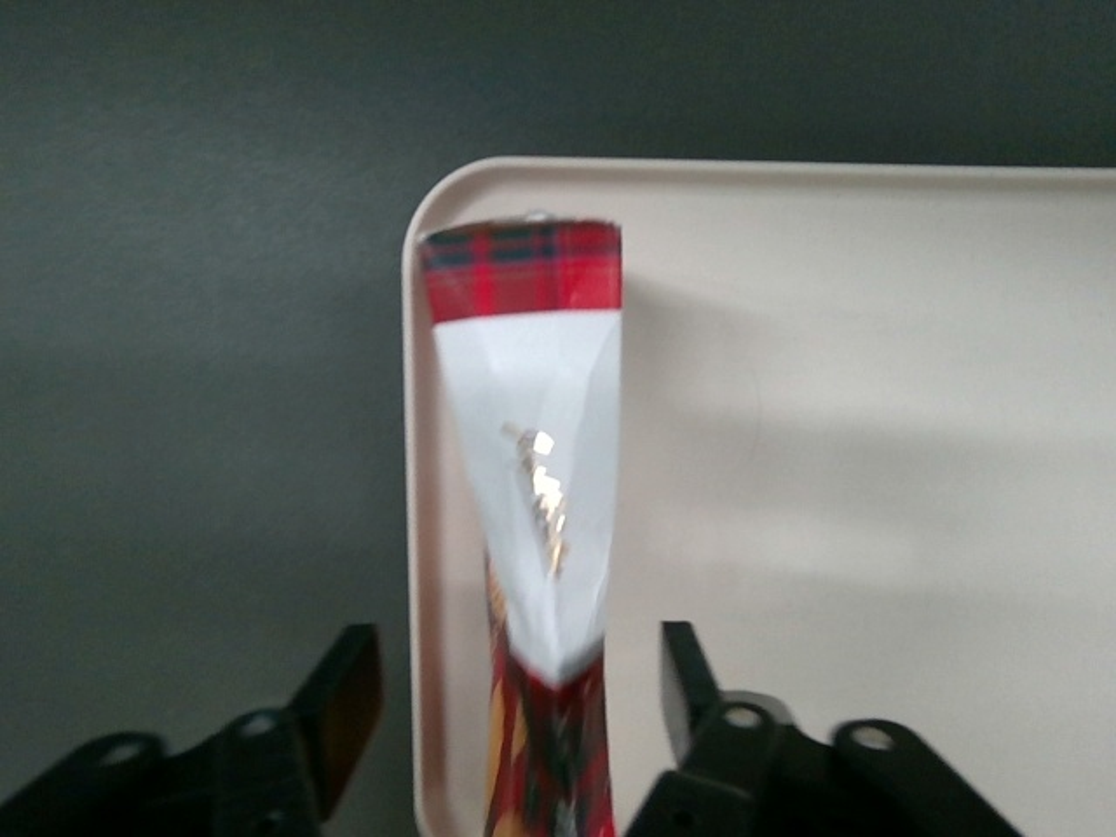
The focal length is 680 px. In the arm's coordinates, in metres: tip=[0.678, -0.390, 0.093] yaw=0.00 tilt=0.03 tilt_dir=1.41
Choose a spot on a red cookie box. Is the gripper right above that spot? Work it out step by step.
Red cookie box: pixel (532, 436)
Spot straight below the gripper: (513, 644)
Offset right in the picture ≈ 0.006 m
Offset up in the picture ≈ 0.054 m
Picture right, in the arm's axes = (cos(yaw), sin(yaw)) = (cos(0.00), sin(0.00)) = (1.000, 0.000)
Picture up, in the arm's axes = (-sin(yaw), cos(yaw)) = (0.000, 1.000)
Move = offset right · picture right + offset up · picture up = 0.006 · (1.000, 0.000) + 0.054 · (0.000, 1.000) = (0.006, 0.054) m
Target = tip + move = (0.678, -0.390) + (0.006, 0.054) = (0.684, -0.336) m
Distance to move = √(0.006² + 0.054²) = 0.054 m
Lined up (within 0.02 m)? 0.054 ≥ 0.02, so no
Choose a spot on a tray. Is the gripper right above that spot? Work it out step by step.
Tray: pixel (872, 436)
Spot straight below the gripper: (513, 644)
Offset right in the picture ≈ 0.124 m
Offset up in the picture ≈ 0.037 m
Picture right, in the arm's axes = (cos(yaw), sin(yaw)) = (cos(0.00), sin(0.00)) = (1.000, 0.000)
Picture up, in the arm's axes = (-sin(yaw), cos(yaw)) = (0.000, 1.000)
Move = offset right · picture right + offset up · picture up = 0.124 · (1.000, 0.000) + 0.037 · (0.000, 1.000) = (0.124, 0.037) m
Target = tip + move = (0.678, -0.390) + (0.124, 0.037) = (0.802, -0.353) m
Distance to move = √(0.124² + 0.037²) = 0.129 m
Lined up (within 0.02 m)? 0.129 ≥ 0.02, so no
